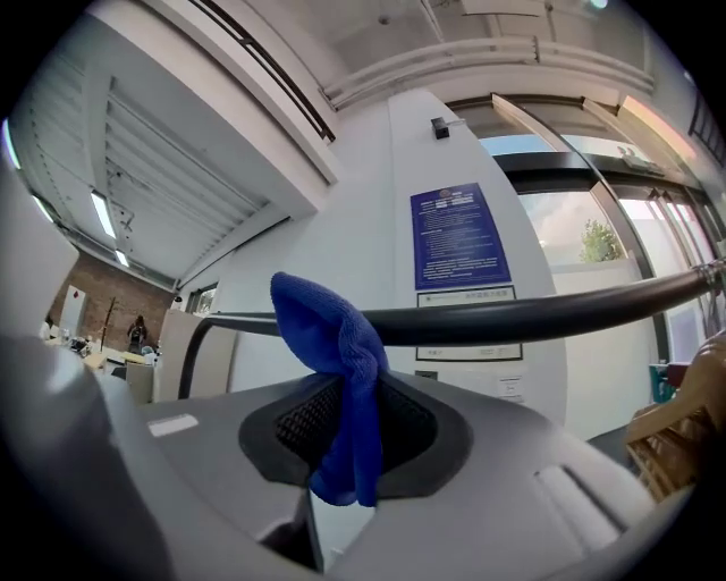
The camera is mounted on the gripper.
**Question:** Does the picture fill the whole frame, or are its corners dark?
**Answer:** The corners are black, as is typical of a fisheye lens.

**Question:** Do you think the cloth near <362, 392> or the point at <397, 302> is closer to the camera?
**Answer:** the cloth near <362, 392>

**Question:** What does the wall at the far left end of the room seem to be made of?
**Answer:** Brick

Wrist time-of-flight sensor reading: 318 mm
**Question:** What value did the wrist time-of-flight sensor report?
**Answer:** 318 mm

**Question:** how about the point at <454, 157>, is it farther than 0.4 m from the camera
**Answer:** yes

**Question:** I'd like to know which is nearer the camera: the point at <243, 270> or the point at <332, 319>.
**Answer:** the point at <332, 319>

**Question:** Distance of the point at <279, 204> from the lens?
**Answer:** about 1.005 m

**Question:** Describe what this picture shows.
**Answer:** A fisheye view of a gripper holding a piece of fabric near a dark rail, inside a bright room with white walls and large windows.

